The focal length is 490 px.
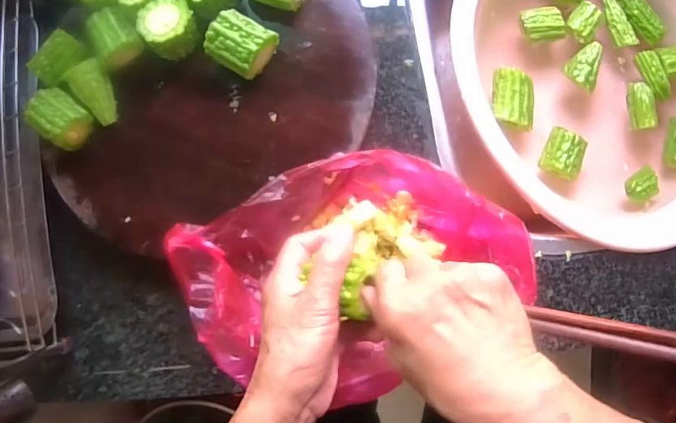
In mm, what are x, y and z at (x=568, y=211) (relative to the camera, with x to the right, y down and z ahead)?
(221, -6, 437)

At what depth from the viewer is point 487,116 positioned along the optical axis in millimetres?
438

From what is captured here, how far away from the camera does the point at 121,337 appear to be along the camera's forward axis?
437 mm

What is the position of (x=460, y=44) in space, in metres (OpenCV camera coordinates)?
(0.113, -0.156, 0.429)

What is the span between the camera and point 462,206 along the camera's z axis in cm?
36.7

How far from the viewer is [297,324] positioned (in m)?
0.289

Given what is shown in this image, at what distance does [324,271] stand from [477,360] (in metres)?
0.108

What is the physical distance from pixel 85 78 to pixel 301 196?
213mm

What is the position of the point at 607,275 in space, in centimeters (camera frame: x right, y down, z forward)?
(26.4, 5.2, 42.7)

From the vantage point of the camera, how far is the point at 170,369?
43.4 centimetres

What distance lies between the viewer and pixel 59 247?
44.6 centimetres

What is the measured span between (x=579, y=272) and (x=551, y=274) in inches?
1.22

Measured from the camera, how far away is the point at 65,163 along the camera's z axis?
1.329ft

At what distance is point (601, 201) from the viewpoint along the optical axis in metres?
0.483

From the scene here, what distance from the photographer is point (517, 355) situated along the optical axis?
243 millimetres
